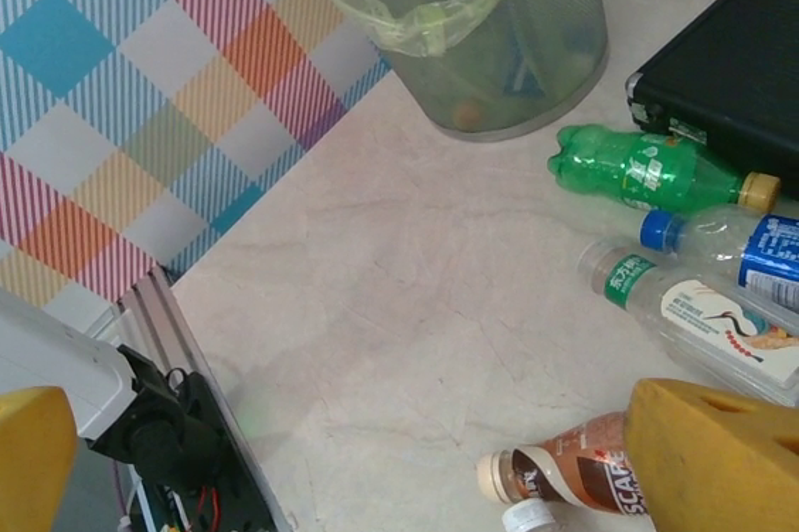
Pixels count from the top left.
Vertical direction from the gripper's centerline to the brown bottle seen at (573, 478) in wrist view: down
L/R offset from the jaws to the brown bottle seen at (573, 478): 14.1 cm to the right
camera range to the brown bottle seen at (573, 478): 33.8 cm
